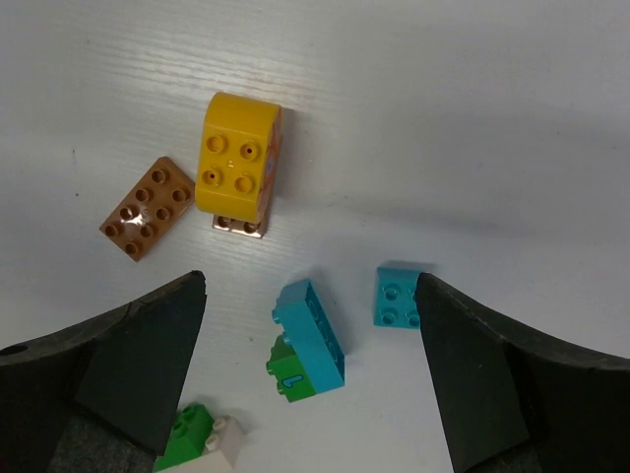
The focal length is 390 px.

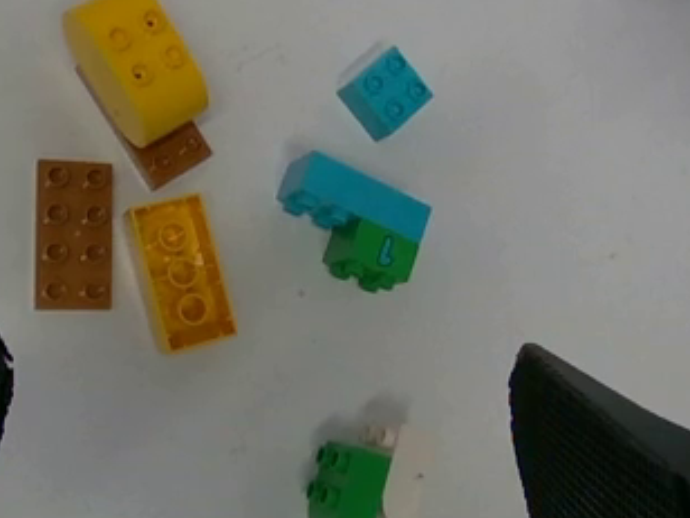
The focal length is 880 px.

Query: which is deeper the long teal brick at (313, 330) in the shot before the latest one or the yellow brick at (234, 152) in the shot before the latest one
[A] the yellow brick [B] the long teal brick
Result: [B] the long teal brick
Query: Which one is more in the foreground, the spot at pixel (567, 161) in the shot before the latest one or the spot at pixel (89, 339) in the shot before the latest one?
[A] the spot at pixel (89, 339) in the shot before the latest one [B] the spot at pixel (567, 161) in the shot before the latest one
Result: [A] the spot at pixel (89, 339) in the shot before the latest one
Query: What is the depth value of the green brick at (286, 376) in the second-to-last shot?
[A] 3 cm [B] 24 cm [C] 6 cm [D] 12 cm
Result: [B] 24 cm
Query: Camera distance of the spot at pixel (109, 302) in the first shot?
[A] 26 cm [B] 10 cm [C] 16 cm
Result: [A] 26 cm
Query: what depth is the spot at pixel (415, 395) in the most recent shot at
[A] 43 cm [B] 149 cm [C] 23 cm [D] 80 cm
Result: [A] 43 cm
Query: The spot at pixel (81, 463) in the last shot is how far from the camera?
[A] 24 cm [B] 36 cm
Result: [B] 36 cm
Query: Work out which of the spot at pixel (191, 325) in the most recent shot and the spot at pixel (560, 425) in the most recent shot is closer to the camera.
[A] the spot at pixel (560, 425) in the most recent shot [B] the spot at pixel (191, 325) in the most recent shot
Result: [A] the spot at pixel (560, 425) in the most recent shot
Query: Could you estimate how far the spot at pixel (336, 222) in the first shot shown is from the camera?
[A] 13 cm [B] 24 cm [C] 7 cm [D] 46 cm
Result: [B] 24 cm
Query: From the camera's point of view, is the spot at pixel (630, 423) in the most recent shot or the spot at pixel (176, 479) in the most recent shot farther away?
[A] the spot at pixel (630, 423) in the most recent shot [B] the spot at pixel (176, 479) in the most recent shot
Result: [B] the spot at pixel (176, 479) in the most recent shot
